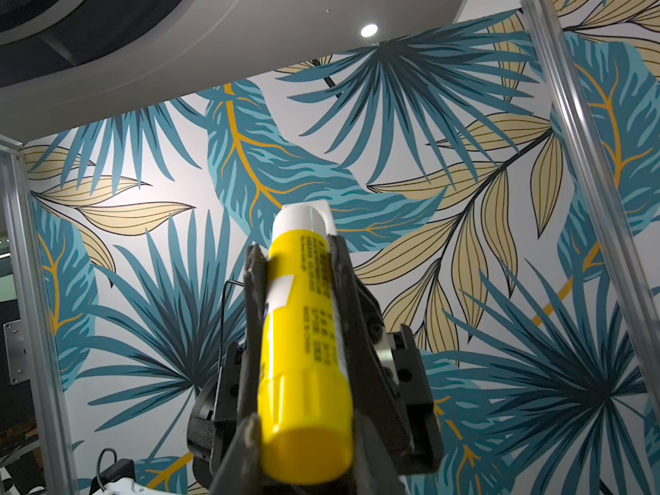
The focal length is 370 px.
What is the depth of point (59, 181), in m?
0.68
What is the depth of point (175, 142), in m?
0.67
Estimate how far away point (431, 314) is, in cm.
64.1
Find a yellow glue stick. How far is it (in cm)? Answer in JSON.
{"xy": [303, 388], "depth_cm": 8.4}
